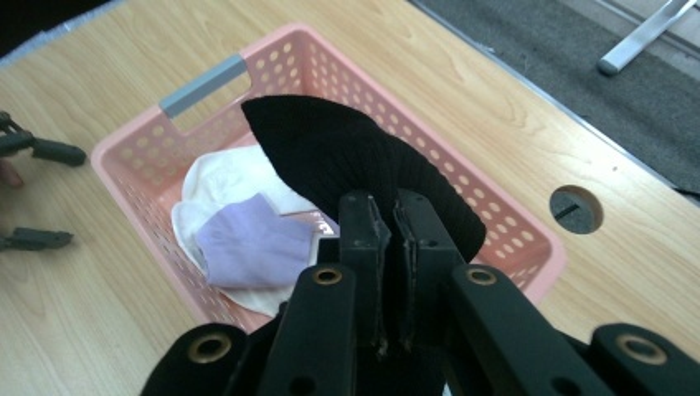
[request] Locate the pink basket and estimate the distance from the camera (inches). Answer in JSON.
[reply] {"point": [474, 169], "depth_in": 10.3}
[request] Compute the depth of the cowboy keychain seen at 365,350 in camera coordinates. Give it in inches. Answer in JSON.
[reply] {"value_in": null}
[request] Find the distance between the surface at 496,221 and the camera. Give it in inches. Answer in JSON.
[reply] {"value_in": 10.8}
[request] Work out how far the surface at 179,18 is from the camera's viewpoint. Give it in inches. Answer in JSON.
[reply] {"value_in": 17.2}
